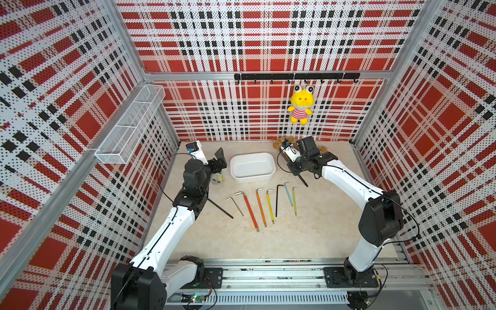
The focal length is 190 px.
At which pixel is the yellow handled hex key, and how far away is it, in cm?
(269, 204), 95.5 cm
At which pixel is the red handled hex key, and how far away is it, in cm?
(247, 202), 95.7 cm
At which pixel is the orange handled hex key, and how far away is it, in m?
(261, 207), 0.943 m
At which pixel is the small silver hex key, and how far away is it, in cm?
(230, 198), 97.7 cm
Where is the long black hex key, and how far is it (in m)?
(208, 199), 0.977 m
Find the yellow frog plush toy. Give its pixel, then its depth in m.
(302, 99), 0.929 m
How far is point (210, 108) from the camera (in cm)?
110.2
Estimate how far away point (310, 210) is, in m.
0.938
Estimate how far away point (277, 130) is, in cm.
125.7
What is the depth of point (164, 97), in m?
0.924
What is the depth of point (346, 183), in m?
0.545
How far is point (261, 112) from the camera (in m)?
1.133
